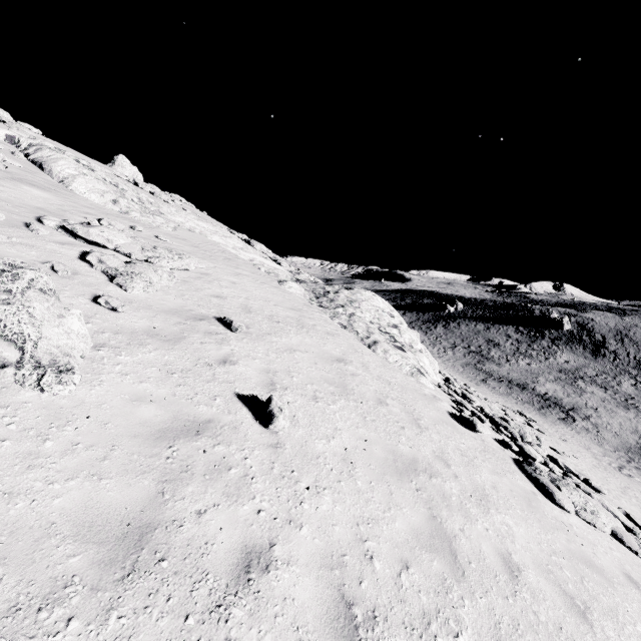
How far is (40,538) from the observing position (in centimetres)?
280

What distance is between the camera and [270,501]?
4199mm

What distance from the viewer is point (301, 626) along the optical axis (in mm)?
3045

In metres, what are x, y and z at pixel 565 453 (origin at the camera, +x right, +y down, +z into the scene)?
(15.41, 8.35, 20.17)

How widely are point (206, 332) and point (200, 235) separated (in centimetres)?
1266

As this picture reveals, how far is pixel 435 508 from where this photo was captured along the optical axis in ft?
18.2

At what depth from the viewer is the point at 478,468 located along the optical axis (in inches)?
317

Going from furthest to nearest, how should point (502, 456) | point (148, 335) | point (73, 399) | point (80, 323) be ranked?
point (502, 456) → point (148, 335) → point (80, 323) → point (73, 399)

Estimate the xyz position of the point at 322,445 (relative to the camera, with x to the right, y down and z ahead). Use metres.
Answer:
(0.03, 2.25, 5.79)

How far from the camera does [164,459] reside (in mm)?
4082

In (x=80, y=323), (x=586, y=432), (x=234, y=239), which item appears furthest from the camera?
(x=586, y=432)

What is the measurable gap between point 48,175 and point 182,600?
62.2 feet

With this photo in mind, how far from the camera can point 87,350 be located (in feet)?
17.4

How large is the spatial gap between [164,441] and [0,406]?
1.86 m

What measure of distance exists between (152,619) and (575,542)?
28.2ft

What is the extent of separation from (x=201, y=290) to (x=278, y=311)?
2886 mm

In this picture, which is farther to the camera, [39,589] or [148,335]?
[148,335]

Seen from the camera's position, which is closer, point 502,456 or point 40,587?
point 40,587

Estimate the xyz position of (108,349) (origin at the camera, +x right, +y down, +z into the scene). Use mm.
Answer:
(-3705, 499, 5605)

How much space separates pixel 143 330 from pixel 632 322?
90.3m

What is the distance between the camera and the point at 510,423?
49.3 feet

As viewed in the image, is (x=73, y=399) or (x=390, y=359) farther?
(x=390, y=359)

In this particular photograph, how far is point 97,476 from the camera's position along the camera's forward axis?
351 cm
